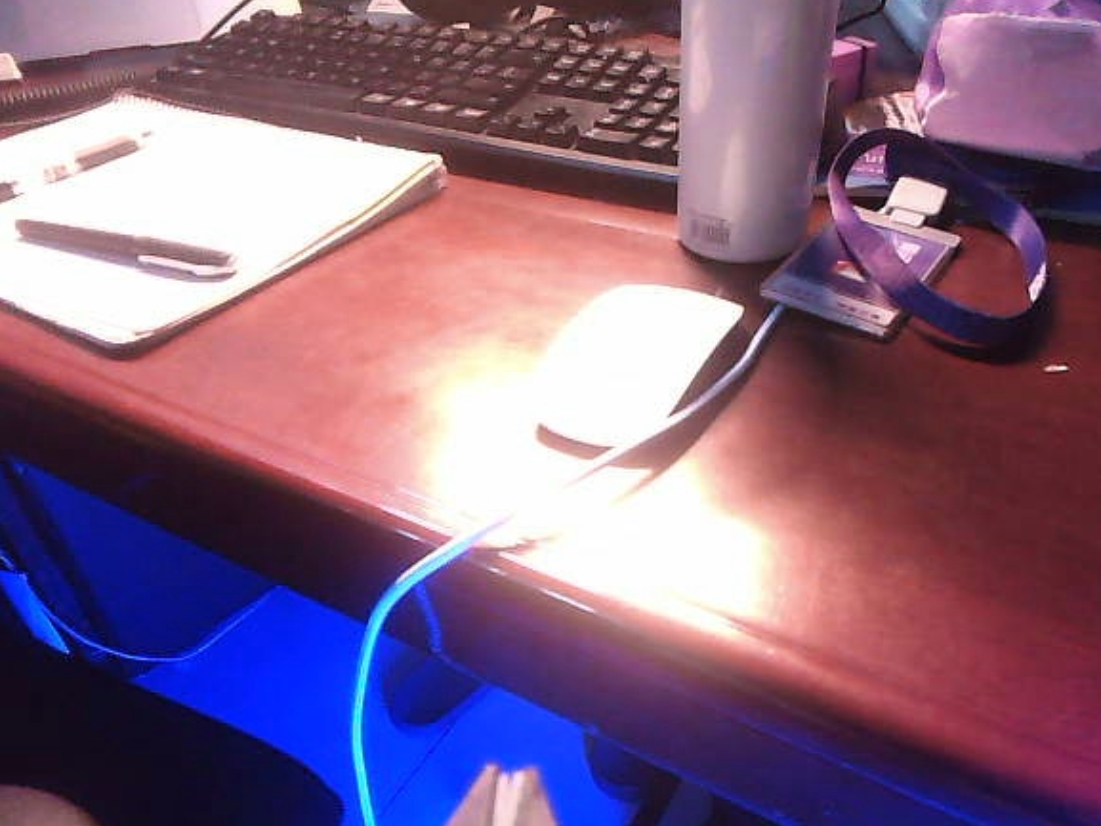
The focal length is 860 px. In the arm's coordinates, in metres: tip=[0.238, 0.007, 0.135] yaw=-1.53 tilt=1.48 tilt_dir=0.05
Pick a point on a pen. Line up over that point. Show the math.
Pen: pixel (126, 248)
Where the gripper would land: below the image
Gap right in the image ≈ -0.230 m
Gap up in the image ≈ 0.347 m
Image right, in the arm's axes = (cos(yaw), sin(yaw)) = (cos(-1.53), sin(-1.53)) = (0.041, -0.999)
Image up, in the arm's axes = (-sin(yaw), cos(yaw)) = (0.999, 0.041)
Move = gap right × image right + gap up × image up = -0.230 × (0.041, -0.999) + 0.347 × (0.999, 0.041) = (0.337, 0.244) m
Target = tip + move = (0.238, 0.007) + (0.337, 0.244) = (0.575, 0.251) m
Length of the move = √(0.337² + 0.244²) = 0.416 m
Lined up before moving (within 0.02 m)? 0.416 ≥ 0.02, so no
